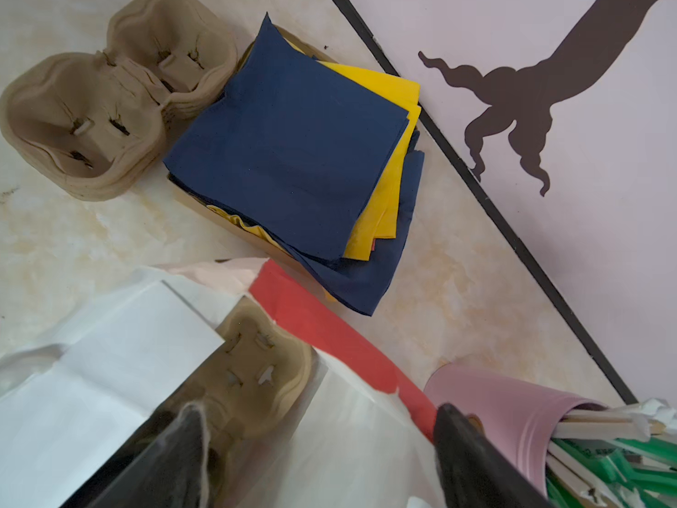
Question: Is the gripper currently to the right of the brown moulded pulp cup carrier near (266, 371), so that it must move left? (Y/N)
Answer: Y

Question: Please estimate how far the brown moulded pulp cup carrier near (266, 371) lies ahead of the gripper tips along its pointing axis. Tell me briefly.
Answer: About 6.8 inches.

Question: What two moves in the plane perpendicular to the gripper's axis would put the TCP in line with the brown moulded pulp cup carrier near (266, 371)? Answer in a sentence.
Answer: It's 2.0 inches to the left and 6.6 inches down in the gripper's frame.

